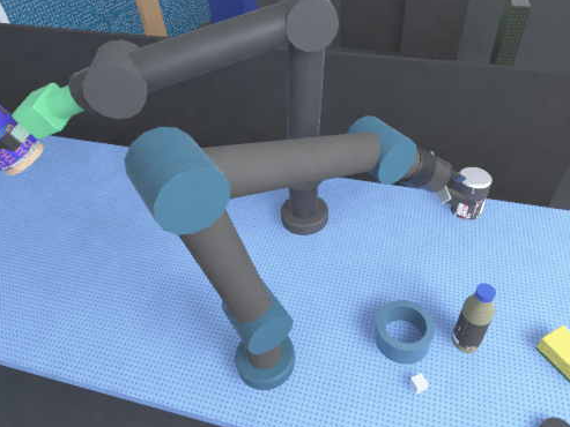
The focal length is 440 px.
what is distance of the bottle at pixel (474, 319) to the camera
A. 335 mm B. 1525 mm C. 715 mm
C. 715 mm
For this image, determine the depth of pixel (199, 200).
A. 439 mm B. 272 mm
A. 439 mm
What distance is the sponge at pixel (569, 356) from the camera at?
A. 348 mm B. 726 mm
B. 726 mm
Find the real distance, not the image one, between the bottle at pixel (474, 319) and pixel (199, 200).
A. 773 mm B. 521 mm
B. 521 mm
